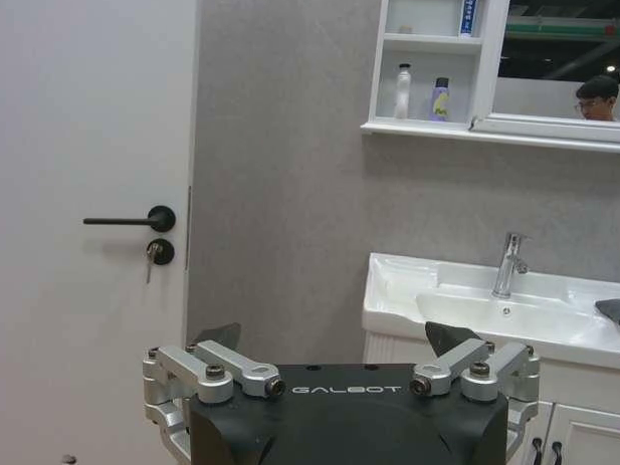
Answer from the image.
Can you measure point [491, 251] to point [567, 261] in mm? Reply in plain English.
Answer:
That's roughly 190 millimetres.
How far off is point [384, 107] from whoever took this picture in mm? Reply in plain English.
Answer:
Roughly 991 millimetres from the viewpoint.
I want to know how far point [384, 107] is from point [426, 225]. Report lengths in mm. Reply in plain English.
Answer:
Around 326 millimetres, point to point.
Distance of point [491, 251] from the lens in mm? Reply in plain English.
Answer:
I'd say 1037 millimetres.
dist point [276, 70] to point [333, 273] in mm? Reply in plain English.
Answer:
Just about 574 millimetres.
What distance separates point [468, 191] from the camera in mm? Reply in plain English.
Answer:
That's 1031 millimetres.
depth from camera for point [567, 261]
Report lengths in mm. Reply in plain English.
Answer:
1012 millimetres, roughly.
